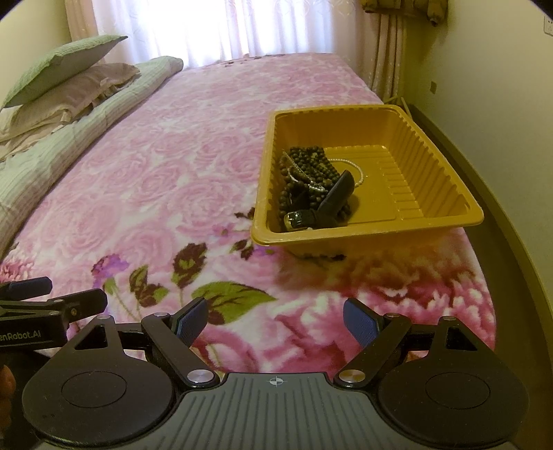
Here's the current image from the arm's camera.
Input: Which has the larger distance to the camera, pixel (308,285) or pixel (290,165)?
Output: pixel (290,165)
Input: From this vantage point, how far off is pixel (294,213)?
Output: approx. 22.8 cm
Input: From where this photo was taken, how far away is pixel (113,257)?
Output: approx. 28.7 cm
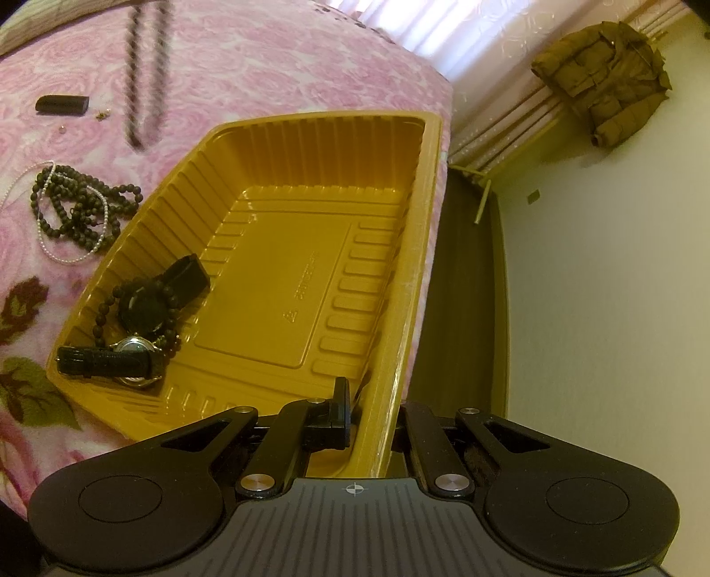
Input: Which has the larger distance to the camera, pixel (143,410) or pixel (297,308)?
Output: pixel (297,308)
Input: From this vantage point, how far off is pixel (407,115)?
Output: approx. 22.2 cm
Input: From where this photo was taken, how far away is pixel (550,281)?
Output: approx. 125.1 cm
